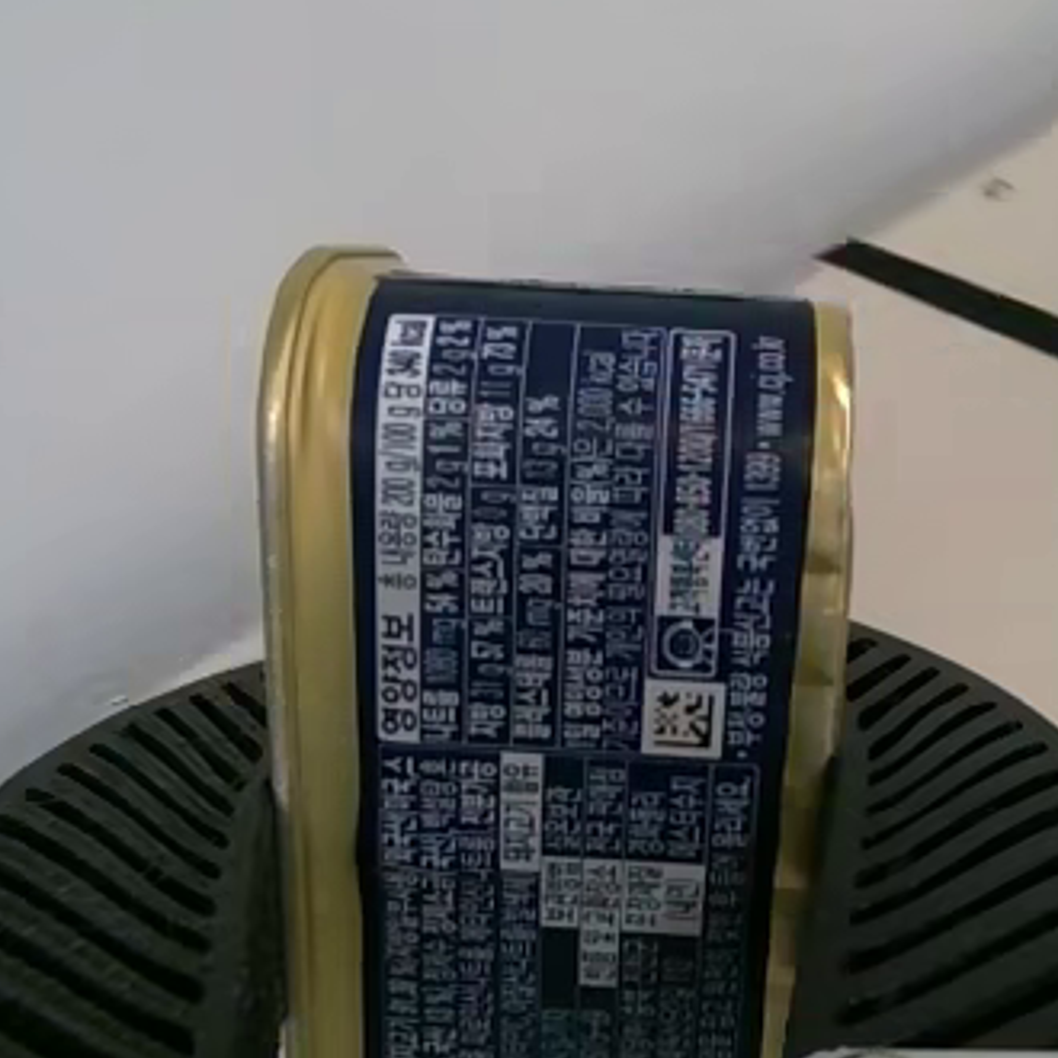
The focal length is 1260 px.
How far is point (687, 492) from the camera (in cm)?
9.9
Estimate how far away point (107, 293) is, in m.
0.416
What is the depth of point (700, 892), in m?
0.107
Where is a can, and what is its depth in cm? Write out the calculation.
Pixel: (559, 501)
Opposite edges: (270, 719), (838, 719)
Size in the image = 838 - 270 = 568 px
Real size ~ 4.8 cm
Distance from the camera = focal length * real size / size in the image = 1260 * 4.8 / 568 = 10.6 cm
